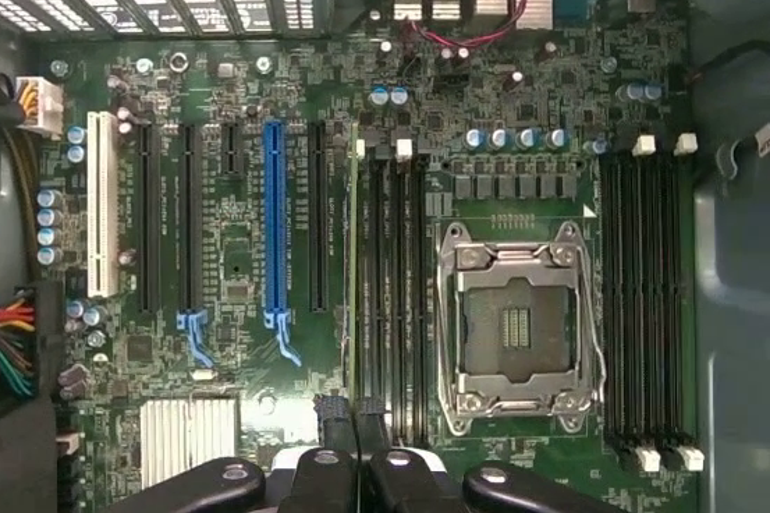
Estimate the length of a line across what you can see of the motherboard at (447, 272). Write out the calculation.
True size ≈ 30.5 cm
Opposite edges: (66, 284), (690, 266)
Size in pixels = √((690 − 66)² + (284 − 266)²) = 624 px
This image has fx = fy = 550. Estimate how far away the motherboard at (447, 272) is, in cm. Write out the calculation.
Distance from the camera = focal length × true size ÷ size in pixels = 550 × 30.5 ÷ 624 = 26.9 cm
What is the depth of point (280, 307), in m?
0.257
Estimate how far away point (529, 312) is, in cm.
26.5
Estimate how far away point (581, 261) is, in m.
0.264
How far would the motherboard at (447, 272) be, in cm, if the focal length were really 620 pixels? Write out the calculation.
Distance from the camera = focal length × true size ÷ size in pixels = 620 × 30.5 ÷ 624 = 30.3 cm
